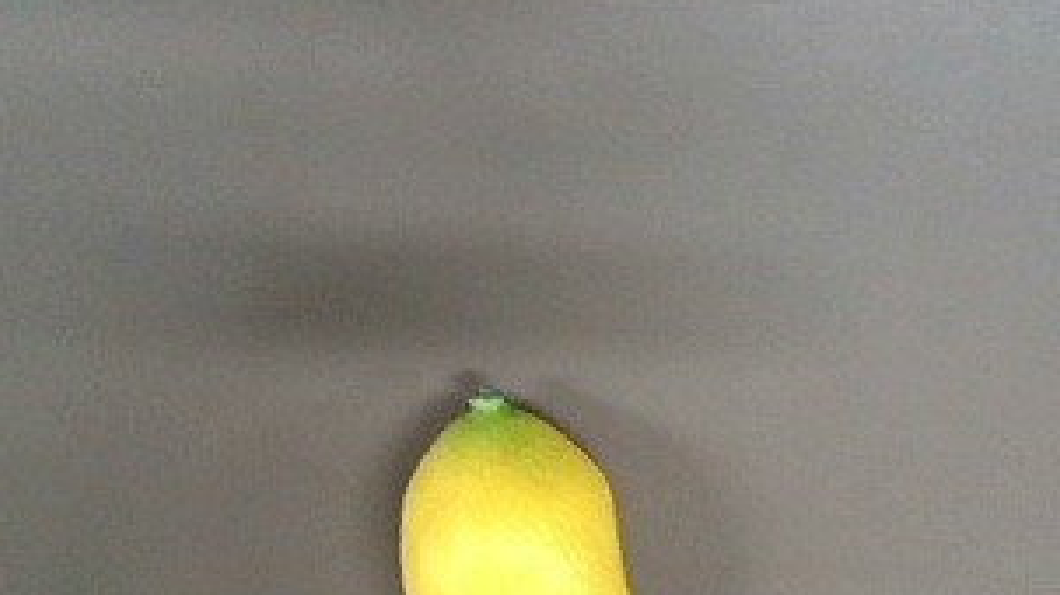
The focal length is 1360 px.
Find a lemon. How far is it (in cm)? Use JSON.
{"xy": [516, 579], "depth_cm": 33.7}
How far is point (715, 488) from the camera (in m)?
0.391
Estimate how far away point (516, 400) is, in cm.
38.7
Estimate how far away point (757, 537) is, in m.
0.395
